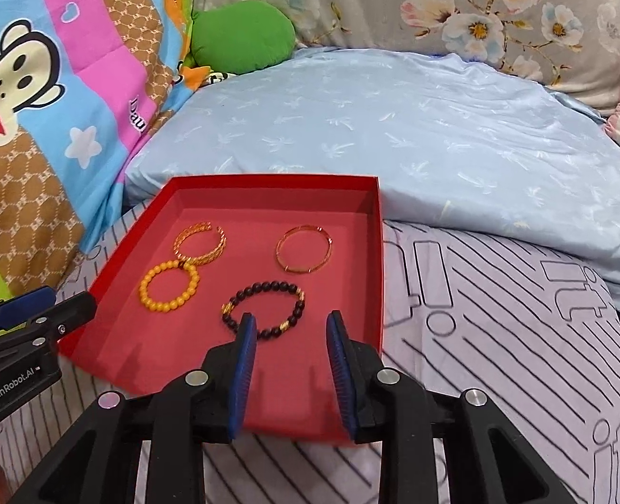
I need to know if pixel [269, 253] is closer than 100 mm to the camera. (Y/N)
N

please estimate depth for pixel [264, 336]
No need to be exact.
221 mm

How far does the camera sit from pixel [197, 71]? No need to be exact.
629 mm

Which is closer: pixel [242, 93], pixel [278, 234]?
pixel [278, 234]

